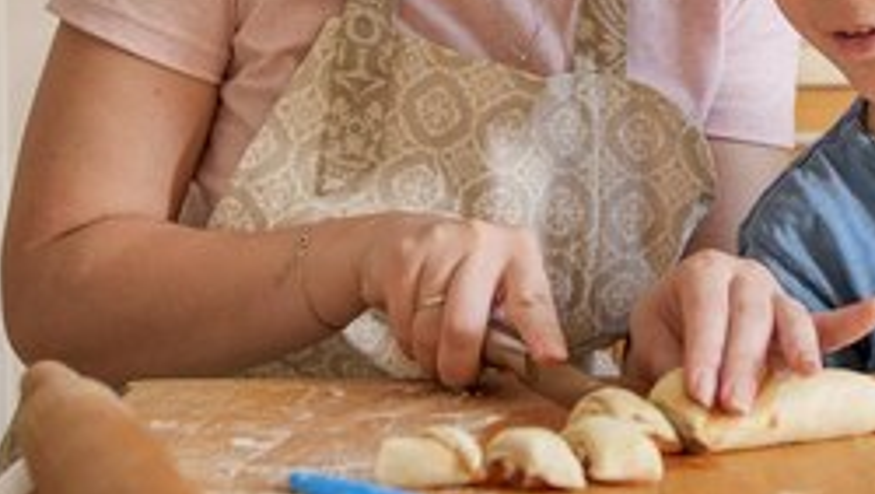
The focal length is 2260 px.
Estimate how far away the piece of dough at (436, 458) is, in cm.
92.9
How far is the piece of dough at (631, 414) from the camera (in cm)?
98.4
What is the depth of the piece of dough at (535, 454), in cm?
92.7
